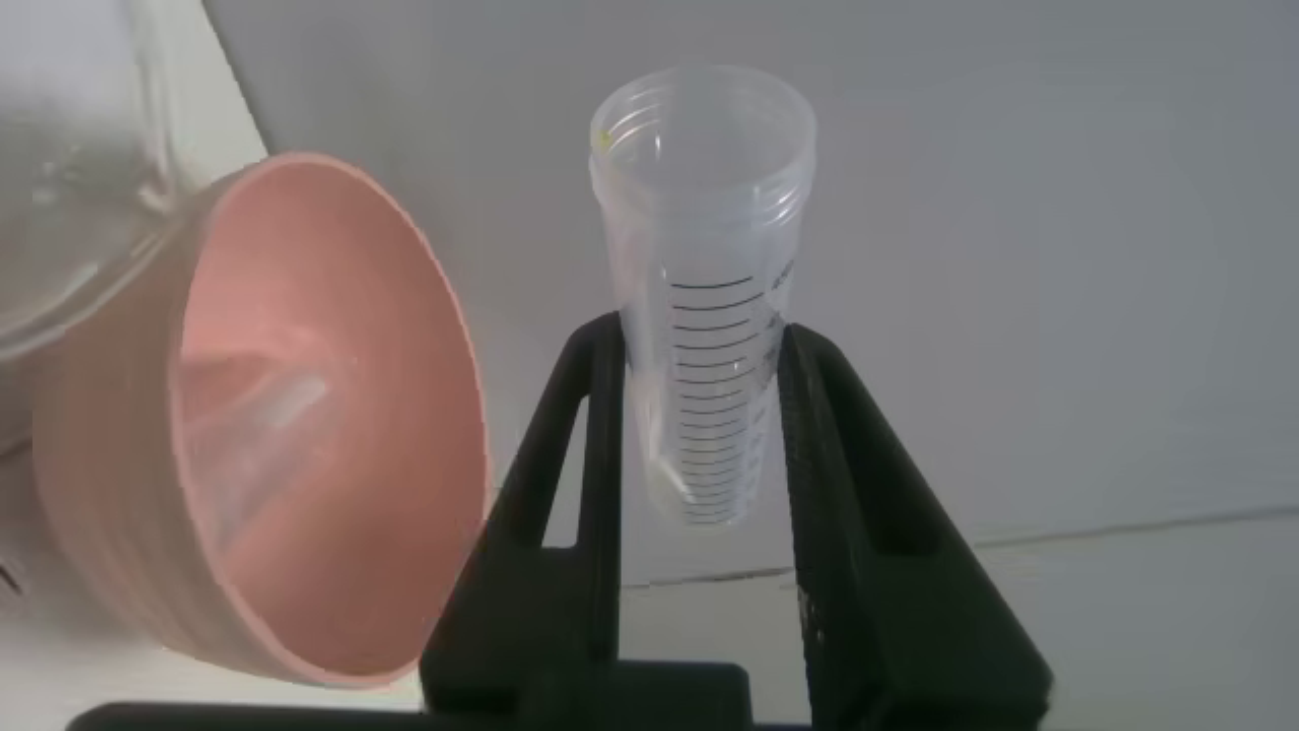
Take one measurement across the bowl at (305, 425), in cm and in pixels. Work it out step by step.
Actual size ≈ 14.5 cm
Edge pixels: (127, 618), (447, 284)
Apparent size = √((447 - 127)² + (618 - 284)²) = 463 px
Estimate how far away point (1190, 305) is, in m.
0.292
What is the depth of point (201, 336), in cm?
20.2
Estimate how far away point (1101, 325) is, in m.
0.297
